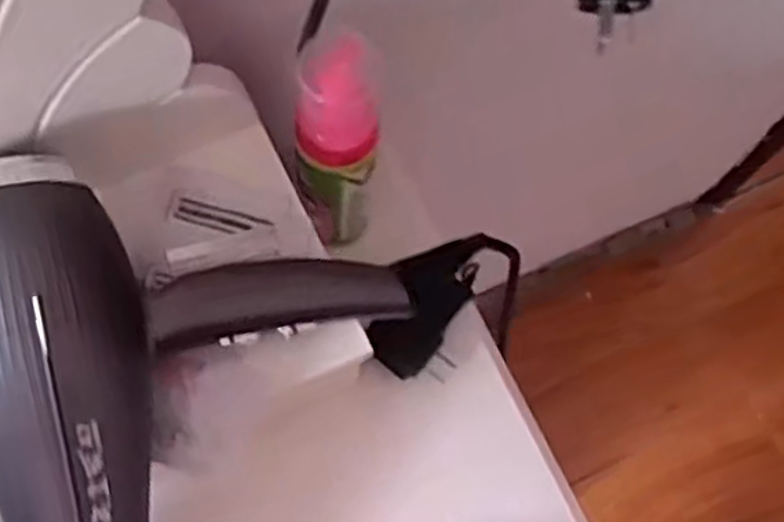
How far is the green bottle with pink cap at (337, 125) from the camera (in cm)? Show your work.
Endpoints: (337, 33), (336, 246)
Physical span ≈ 11.3 cm
Span in the image = √((337 - 336)² + (246 - 33)²) = 213 px
Focal length ≈ 850 px
Distance = focal length · physical span / span in the image = 850 · 11.3 / 213 = 45.1 cm
